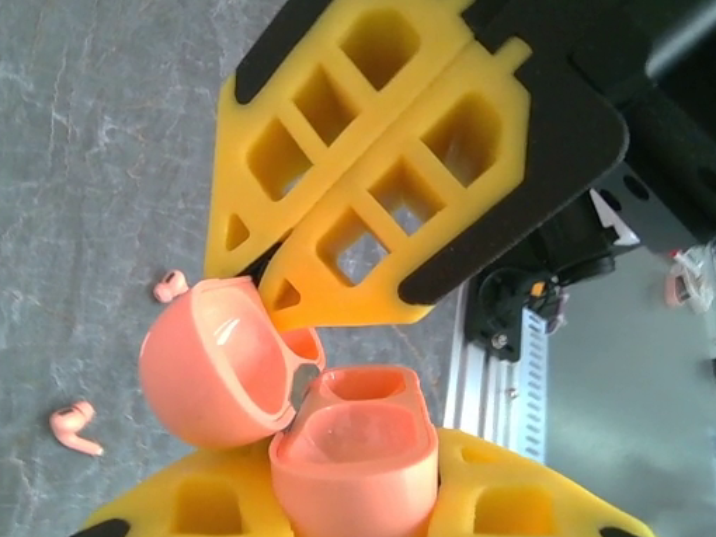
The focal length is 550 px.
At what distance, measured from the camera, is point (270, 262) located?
92 millimetres

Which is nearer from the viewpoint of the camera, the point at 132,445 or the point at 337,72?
the point at 337,72

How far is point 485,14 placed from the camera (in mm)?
74

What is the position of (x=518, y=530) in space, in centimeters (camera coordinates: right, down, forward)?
(2.1, 3.4, 7.3)

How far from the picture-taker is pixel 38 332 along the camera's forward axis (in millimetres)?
308

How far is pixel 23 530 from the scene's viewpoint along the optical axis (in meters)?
0.276

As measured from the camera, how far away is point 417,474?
2.51 inches

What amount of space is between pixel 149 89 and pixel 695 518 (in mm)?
742

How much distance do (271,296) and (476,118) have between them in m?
0.043

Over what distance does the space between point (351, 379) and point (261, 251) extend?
0.087 feet

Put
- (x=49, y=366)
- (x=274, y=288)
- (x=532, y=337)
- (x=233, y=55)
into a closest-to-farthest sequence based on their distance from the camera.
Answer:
(x=274, y=288)
(x=49, y=366)
(x=233, y=55)
(x=532, y=337)

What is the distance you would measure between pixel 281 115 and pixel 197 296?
3.3 centimetres

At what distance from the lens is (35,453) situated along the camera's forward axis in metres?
0.289

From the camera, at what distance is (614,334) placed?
68.5 cm

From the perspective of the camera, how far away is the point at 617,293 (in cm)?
72.3

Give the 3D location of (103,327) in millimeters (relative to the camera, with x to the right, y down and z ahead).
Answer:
(-153, 35, 330)

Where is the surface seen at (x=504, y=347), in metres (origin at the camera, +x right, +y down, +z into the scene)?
(0.142, 0.076, 0.537)

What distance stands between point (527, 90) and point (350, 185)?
0.029m

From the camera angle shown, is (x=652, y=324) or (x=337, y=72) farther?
(x=652, y=324)

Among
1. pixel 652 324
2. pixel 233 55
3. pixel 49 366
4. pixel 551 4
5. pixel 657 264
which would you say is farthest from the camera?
pixel 657 264

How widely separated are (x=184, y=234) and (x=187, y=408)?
0.335 metres

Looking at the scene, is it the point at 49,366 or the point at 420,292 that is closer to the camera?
the point at 420,292

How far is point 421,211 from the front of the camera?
0.089 metres
